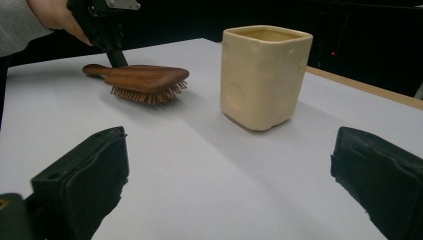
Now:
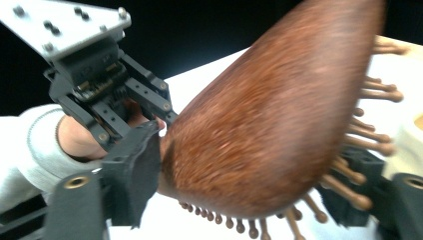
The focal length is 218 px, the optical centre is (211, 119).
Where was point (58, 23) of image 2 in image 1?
out of view
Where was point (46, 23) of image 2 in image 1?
out of view
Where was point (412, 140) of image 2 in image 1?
[225, 36]
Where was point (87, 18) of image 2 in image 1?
out of view
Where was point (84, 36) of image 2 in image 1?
out of view
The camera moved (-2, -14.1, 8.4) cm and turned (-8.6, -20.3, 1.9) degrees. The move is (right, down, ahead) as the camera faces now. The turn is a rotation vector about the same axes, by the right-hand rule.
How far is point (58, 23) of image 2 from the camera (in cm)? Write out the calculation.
Same point in image 1: out of view, so can't triangulate
Depth ≈ 14.6 cm
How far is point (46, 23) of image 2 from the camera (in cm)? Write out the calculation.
Same point in image 1: out of view, so can't triangulate
Depth ≈ 14.1 cm
